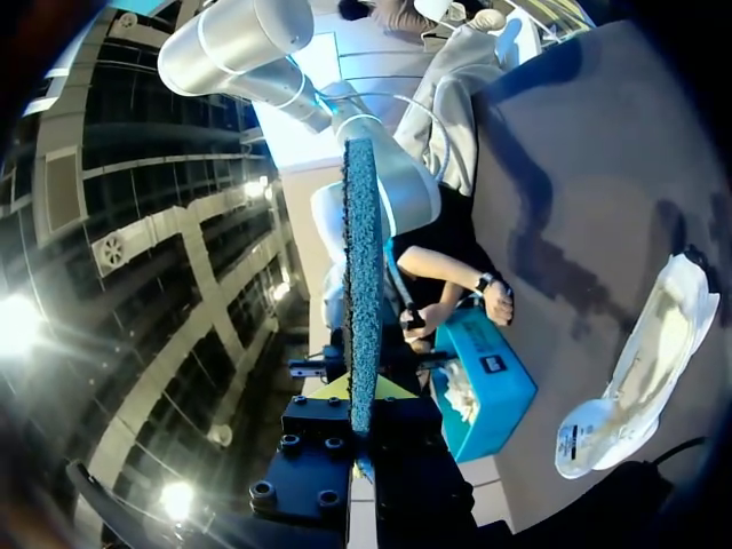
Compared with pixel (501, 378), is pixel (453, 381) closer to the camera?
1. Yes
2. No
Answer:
2
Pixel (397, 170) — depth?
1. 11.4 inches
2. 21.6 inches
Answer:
1
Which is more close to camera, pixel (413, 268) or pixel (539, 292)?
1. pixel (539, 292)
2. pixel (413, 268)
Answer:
1
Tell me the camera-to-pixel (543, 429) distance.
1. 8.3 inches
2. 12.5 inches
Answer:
2
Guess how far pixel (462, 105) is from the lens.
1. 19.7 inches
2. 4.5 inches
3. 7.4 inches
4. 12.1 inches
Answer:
1
